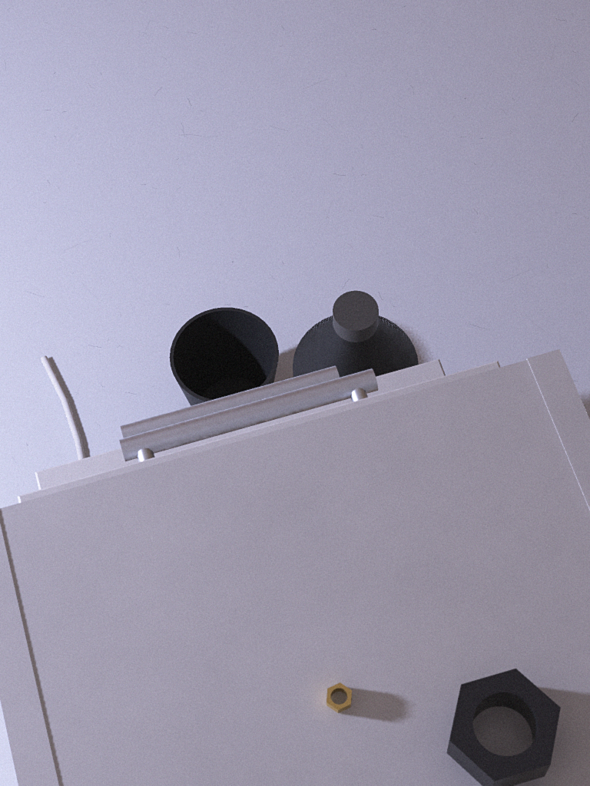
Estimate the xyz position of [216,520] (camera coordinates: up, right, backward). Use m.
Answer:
(-0.054, -0.033, -0.644)

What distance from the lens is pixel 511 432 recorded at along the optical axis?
2.158 ft

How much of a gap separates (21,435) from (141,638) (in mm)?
716

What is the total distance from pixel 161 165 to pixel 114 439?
0.284 meters

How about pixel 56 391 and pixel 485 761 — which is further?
pixel 56 391

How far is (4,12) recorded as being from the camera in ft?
5.001

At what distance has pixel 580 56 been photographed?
4.842 feet

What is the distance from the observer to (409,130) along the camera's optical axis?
144.3cm

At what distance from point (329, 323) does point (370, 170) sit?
0.426 metres

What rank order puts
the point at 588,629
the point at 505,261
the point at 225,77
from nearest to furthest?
the point at 588,629, the point at 505,261, the point at 225,77

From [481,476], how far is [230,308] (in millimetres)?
625

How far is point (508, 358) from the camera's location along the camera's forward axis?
4.369 feet

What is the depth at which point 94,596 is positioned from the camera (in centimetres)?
63.1

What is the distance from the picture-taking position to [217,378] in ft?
4.343

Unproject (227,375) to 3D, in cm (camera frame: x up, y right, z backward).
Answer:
(1.5, -5.9, -132.5)

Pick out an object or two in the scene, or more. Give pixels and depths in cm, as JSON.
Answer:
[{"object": "nut", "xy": [339, 688], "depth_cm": 60.6}]

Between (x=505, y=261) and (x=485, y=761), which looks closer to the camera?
(x=485, y=761)

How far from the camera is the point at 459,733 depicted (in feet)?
1.903
